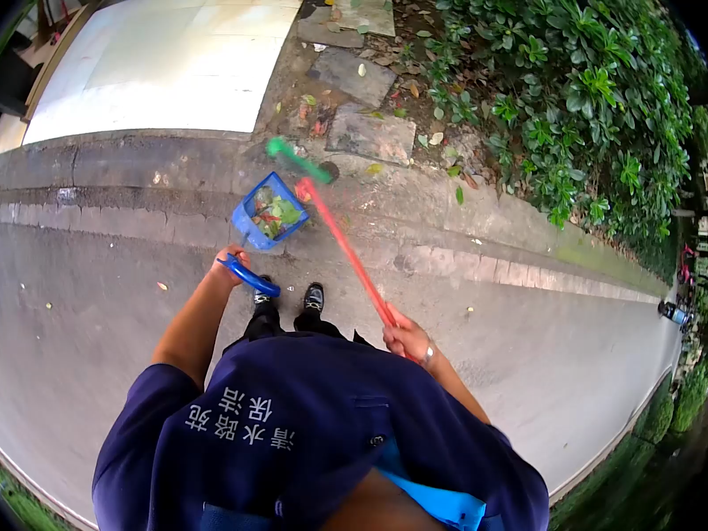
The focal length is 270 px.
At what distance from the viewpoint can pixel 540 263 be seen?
5.112 ft

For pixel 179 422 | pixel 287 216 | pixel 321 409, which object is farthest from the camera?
pixel 287 216

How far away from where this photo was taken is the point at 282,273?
114.8 centimetres

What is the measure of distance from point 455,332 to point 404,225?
678 millimetres

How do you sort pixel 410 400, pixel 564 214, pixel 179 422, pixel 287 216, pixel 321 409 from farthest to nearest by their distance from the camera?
pixel 287 216 > pixel 564 214 > pixel 410 400 > pixel 321 409 > pixel 179 422

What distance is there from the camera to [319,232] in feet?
3.912

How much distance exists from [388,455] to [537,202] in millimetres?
1080

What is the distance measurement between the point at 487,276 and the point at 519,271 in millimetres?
289

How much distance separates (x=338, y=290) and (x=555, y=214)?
3.200 ft

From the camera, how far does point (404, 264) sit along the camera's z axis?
129.2cm

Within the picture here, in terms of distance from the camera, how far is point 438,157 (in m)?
1.217

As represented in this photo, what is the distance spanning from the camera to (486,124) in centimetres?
123.4

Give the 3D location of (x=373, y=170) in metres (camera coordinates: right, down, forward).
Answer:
(0.084, -0.417, 1.140)

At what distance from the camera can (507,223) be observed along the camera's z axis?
54.11 inches

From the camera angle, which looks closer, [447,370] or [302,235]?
[447,370]

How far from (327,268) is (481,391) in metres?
1.452

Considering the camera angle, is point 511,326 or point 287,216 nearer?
point 287,216

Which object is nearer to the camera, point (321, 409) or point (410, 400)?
point (321, 409)

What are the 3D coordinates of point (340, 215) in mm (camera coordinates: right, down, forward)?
(-60, -218, 1184)

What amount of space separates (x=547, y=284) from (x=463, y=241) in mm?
927

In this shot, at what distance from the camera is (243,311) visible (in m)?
1.113

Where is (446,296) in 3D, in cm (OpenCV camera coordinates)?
(49.3, 16.6, 138.4)

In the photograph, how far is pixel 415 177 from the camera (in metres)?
1.193
